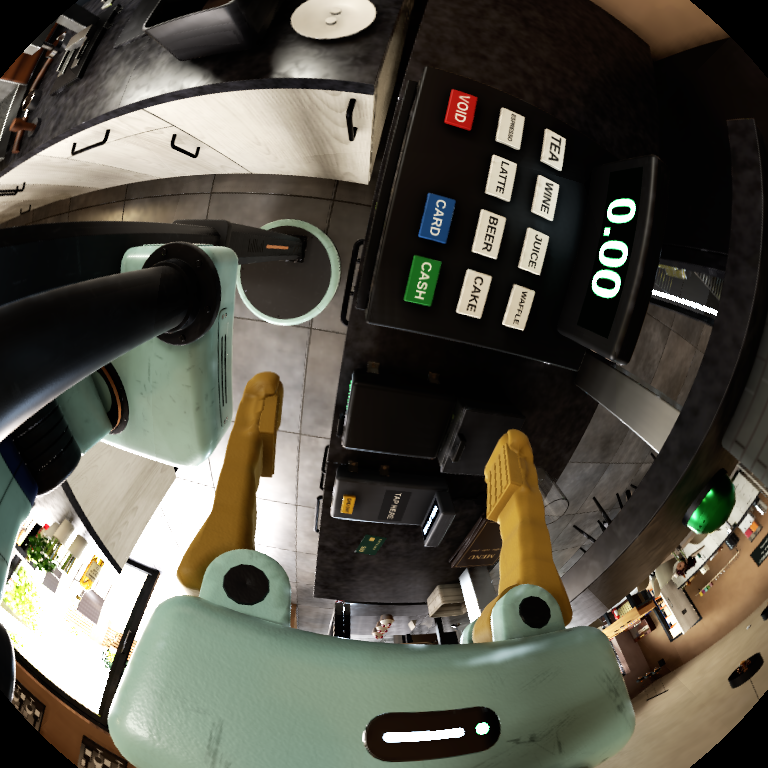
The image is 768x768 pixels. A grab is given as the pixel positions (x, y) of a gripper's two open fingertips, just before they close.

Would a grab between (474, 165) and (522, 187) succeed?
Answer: Yes

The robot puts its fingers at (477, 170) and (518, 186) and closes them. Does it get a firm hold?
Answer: Yes

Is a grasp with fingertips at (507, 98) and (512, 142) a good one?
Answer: No

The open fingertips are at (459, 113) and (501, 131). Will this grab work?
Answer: No

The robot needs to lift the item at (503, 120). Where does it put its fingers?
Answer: [[487, 121], [527, 138]]

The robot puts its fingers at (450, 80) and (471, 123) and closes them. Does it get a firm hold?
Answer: No

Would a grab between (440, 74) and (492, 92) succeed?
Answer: No

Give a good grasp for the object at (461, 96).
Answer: [[436, 105], [481, 118]]

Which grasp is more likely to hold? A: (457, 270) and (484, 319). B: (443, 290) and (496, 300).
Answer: B

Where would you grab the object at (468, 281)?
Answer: [[450, 287], [492, 298]]

